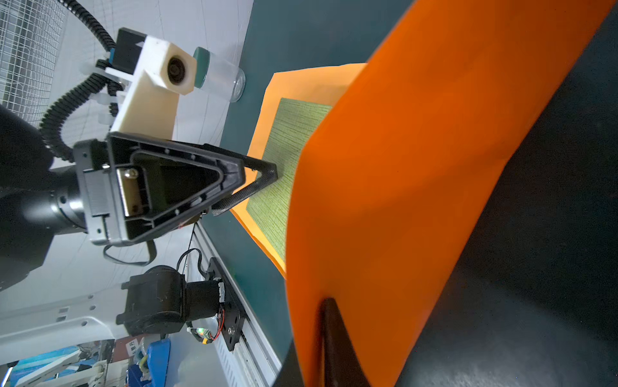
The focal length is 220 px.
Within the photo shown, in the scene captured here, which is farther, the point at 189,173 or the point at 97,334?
the point at 97,334

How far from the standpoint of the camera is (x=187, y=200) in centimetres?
14.2

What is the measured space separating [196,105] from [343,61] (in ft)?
1.603

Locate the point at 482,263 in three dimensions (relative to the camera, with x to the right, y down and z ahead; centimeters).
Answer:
(11.3, 4.9, 14.8)

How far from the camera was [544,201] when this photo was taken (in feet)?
0.431

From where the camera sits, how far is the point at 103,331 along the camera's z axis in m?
0.301

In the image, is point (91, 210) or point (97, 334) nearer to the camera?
point (91, 210)

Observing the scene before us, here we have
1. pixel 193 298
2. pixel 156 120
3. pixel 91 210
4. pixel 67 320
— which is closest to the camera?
pixel 91 210

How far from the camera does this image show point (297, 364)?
63mm

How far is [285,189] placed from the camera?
0.686 feet

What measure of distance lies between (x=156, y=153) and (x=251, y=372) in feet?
1.115

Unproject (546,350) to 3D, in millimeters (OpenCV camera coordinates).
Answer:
(128, 87, 121)

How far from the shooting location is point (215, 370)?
41.9 centimetres

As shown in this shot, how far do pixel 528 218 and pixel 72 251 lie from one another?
0.880 meters

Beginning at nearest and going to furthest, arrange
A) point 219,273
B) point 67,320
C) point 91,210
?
point 91,210
point 67,320
point 219,273

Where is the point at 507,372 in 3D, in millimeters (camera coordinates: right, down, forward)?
(115, 106, 131)

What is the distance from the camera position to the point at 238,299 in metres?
0.395

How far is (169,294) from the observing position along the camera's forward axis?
35.0cm

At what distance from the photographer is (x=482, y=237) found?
0.151 metres

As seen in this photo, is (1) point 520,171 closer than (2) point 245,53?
Yes

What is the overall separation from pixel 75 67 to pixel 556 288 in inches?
30.99

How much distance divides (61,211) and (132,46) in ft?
0.435

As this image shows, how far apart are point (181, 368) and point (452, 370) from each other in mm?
697
